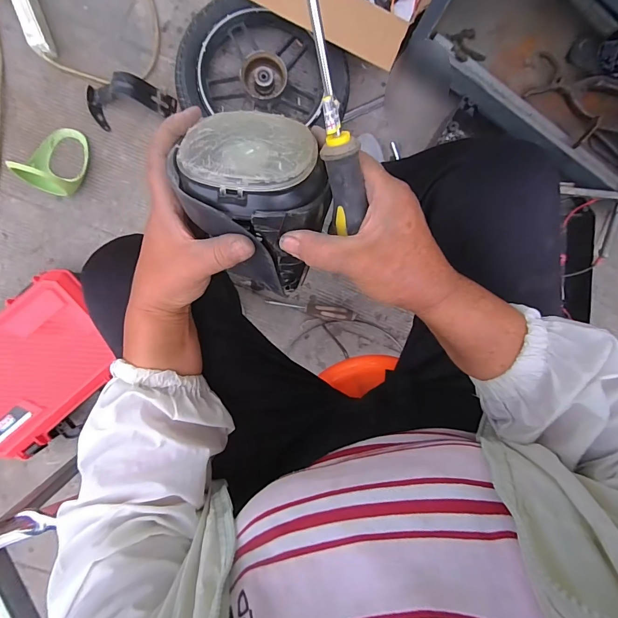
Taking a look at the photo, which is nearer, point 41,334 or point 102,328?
point 102,328

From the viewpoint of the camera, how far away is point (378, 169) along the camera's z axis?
252 mm

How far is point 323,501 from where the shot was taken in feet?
0.78

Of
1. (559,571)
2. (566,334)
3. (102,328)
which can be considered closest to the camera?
(559,571)

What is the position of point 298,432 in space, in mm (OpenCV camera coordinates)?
(-13, 142, 409)

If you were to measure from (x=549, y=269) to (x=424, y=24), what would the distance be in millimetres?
546

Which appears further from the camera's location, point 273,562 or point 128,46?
point 128,46

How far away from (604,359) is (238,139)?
0.29 metres

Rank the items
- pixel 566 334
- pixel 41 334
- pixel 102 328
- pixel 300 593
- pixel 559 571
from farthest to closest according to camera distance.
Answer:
1. pixel 41 334
2. pixel 102 328
3. pixel 566 334
4. pixel 300 593
5. pixel 559 571

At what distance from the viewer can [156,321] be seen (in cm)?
29.3

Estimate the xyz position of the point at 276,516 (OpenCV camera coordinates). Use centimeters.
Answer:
(-2.2, 14.0, 24.1)

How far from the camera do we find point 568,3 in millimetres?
760

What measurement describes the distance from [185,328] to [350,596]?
22.7cm

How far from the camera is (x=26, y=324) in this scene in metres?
0.72

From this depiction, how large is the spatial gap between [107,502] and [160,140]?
11.17 inches

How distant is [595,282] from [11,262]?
138.6 cm

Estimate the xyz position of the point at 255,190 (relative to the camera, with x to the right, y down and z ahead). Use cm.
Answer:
(-3.5, -7.8, 23.6)

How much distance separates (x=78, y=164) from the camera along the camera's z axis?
81.1 centimetres

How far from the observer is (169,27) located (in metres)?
0.80

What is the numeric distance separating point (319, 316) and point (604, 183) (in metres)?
0.66

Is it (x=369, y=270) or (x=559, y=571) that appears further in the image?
(x=369, y=270)

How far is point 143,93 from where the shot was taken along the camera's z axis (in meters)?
0.74

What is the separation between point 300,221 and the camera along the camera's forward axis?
247 millimetres
